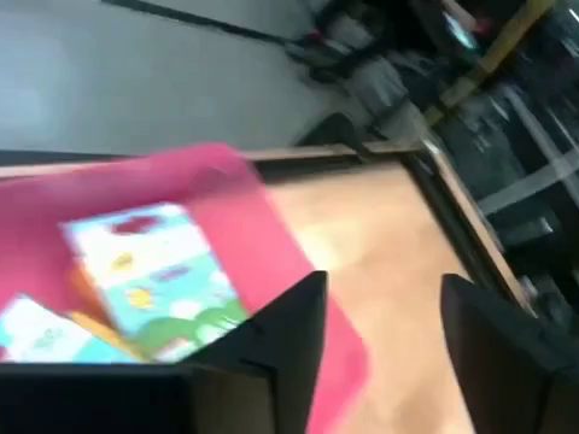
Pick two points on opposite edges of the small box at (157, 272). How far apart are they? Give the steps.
Physical size ≈ 7.2 cm
Endpoints: (102, 303), (207, 245)
Size in pixels = √((207 − 102)² + (303 − 245)²) = 120 px
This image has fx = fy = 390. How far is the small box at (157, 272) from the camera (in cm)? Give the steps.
Depth = focal length × physical size ÷ size in pixels = 390 × 7.2 ÷ 120 = 23.4 cm
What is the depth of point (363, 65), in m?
2.43
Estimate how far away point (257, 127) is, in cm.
178.8
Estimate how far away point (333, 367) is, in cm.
26.8
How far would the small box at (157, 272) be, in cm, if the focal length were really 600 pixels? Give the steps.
Depth = focal length × physical size ÷ size in pixels = 600 × 7.2 ÷ 120 = 36.0 cm
